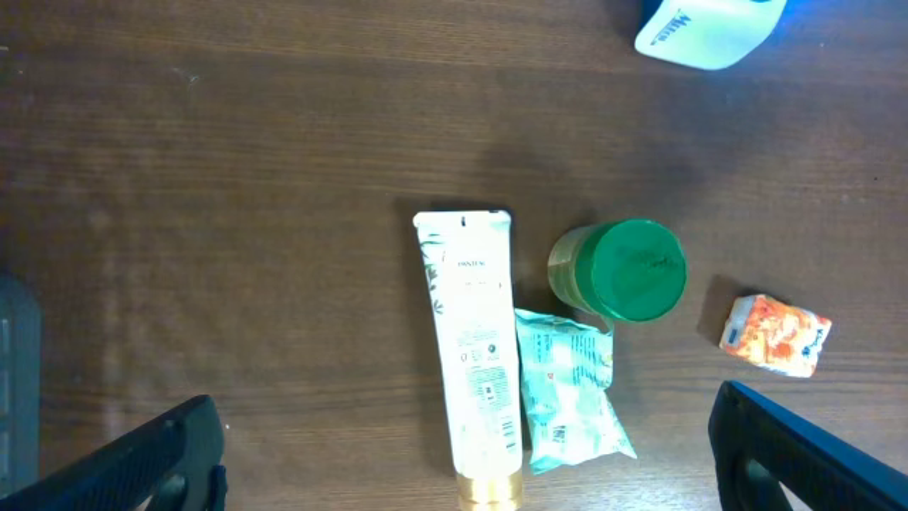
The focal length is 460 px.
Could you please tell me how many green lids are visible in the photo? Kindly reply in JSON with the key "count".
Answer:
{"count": 1}
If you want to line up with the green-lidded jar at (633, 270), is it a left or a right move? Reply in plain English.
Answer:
Right, judging by the image.
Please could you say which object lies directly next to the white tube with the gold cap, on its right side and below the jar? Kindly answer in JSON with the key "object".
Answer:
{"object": "light teal packet"}
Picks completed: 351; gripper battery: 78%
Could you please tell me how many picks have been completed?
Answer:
351 picks completed
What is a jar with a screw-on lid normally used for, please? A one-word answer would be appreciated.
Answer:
Storage
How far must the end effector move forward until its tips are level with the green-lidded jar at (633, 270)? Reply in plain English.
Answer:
0.186m.
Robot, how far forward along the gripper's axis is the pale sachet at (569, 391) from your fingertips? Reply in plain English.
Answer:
Approx. 0.185m.
